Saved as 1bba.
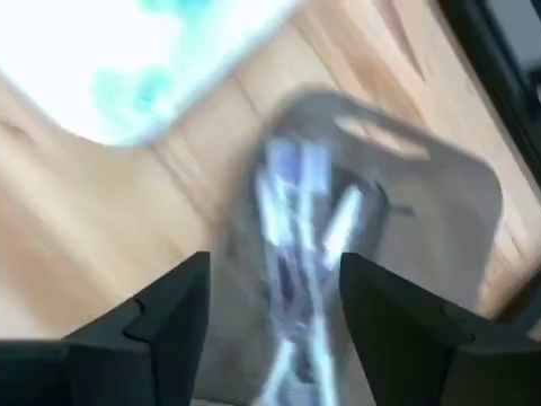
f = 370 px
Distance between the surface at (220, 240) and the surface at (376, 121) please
145 mm

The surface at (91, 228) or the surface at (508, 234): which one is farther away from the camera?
The surface at (508, 234)

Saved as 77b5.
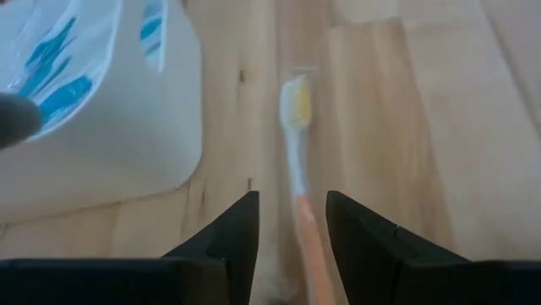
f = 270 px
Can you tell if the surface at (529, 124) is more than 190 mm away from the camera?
No

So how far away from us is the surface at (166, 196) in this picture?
159 mm

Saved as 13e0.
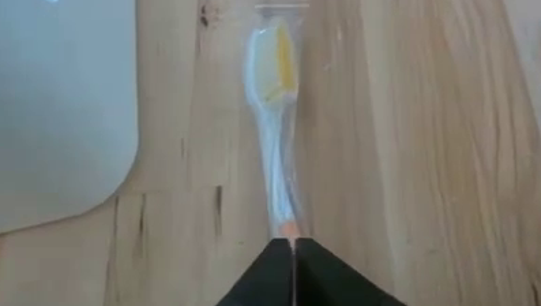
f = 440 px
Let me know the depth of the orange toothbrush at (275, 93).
145 mm

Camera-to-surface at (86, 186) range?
136 mm

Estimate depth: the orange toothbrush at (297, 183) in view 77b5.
141 mm

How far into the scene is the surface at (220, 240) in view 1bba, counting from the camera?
236 mm

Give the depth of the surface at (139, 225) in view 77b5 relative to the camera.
155 mm

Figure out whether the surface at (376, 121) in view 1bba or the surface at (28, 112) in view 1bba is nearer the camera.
The surface at (28, 112) in view 1bba

